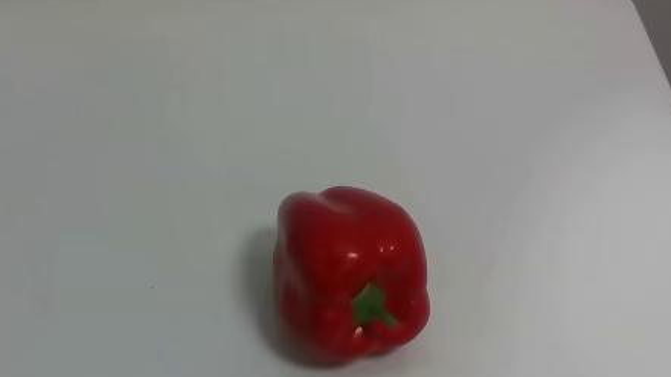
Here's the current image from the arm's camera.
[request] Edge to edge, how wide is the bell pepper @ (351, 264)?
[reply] Approx. 7.3 cm.
